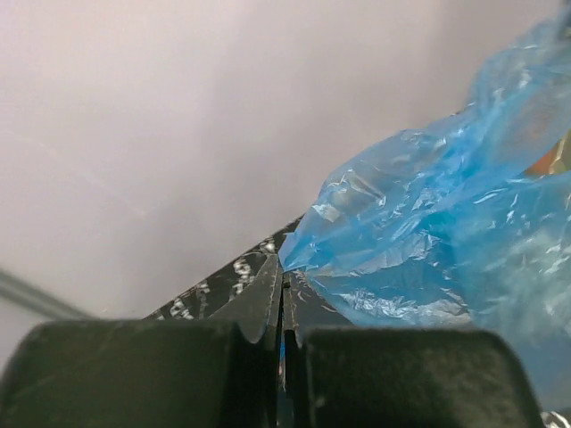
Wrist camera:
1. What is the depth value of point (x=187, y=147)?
about 56.7 cm
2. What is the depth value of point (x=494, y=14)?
about 68.1 cm
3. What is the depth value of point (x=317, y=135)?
about 67.0 cm
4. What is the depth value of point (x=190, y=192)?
about 62.0 cm
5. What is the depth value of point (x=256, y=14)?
about 48.9 cm
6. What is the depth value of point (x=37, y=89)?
about 43.2 cm
